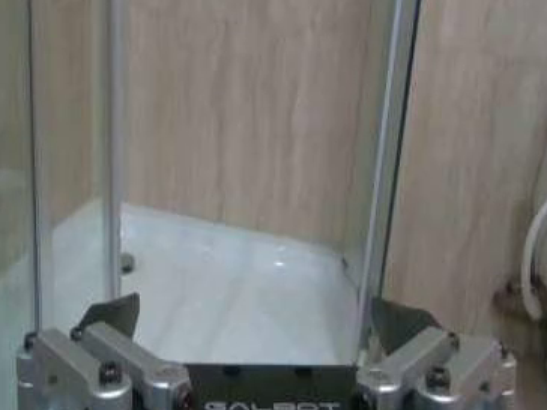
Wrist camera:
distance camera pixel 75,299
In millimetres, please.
684 mm from the camera.

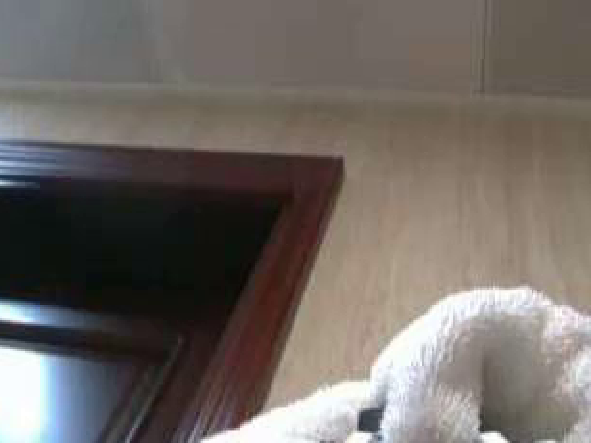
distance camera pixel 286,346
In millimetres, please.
703 mm from the camera.

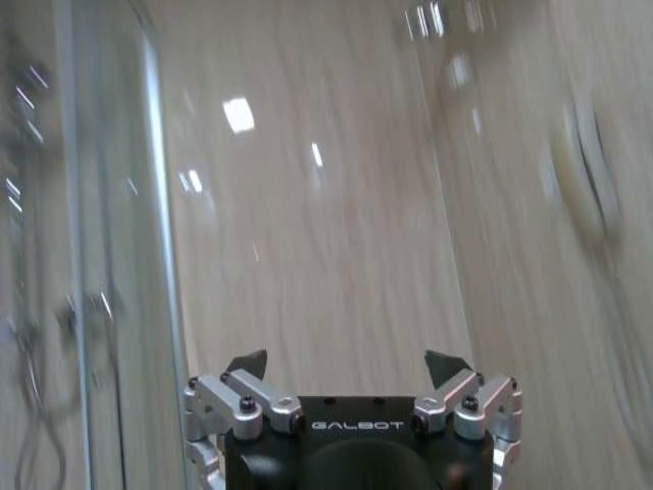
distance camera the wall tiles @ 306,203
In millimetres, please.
722 mm from the camera.

